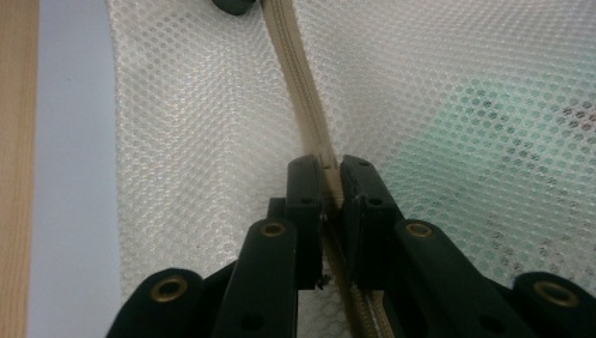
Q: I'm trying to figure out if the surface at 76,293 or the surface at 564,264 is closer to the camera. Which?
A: the surface at 564,264
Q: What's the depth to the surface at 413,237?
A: 6.6 cm
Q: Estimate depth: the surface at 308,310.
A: 8.7 cm
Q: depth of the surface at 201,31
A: 14.4 cm
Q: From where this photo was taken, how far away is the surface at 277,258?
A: 6.1 cm
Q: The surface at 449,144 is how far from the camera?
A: 10.4 cm
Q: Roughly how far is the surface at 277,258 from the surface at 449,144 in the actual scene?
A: 7.5 cm
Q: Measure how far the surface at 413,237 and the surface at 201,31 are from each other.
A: 13.2 cm
